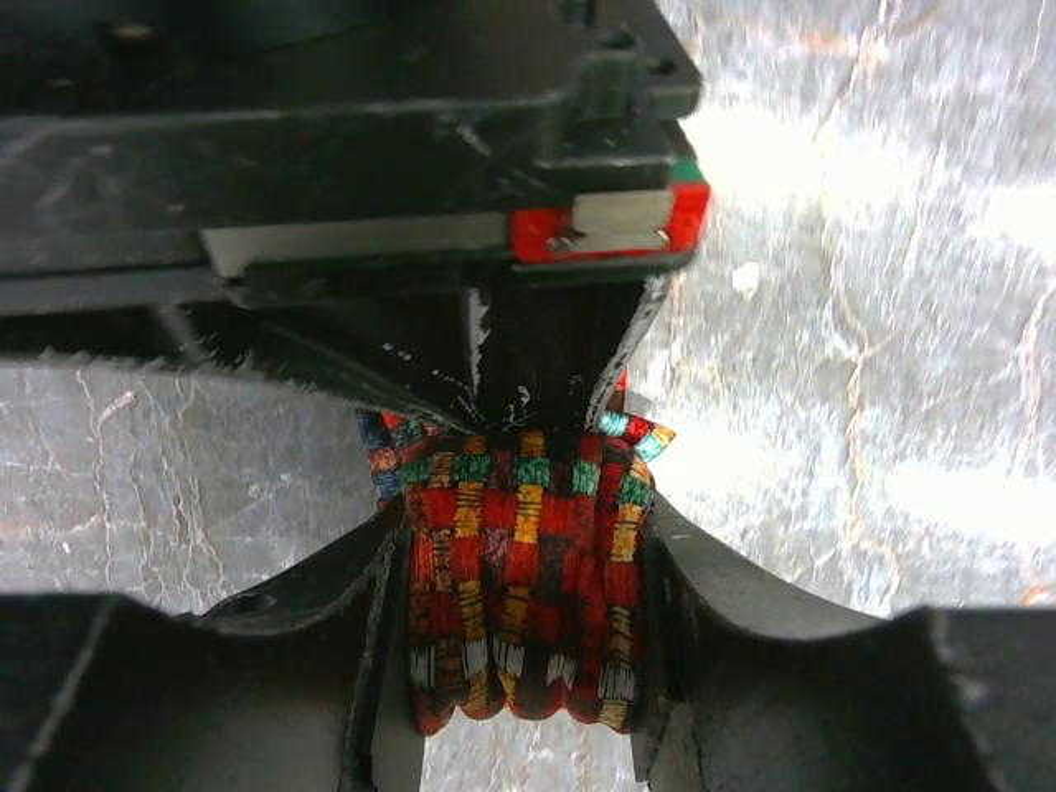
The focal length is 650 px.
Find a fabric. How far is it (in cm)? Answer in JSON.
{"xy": [525, 518], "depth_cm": 10.6}
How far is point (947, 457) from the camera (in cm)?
17.1
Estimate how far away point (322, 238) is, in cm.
6.0
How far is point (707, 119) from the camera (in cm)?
14.3
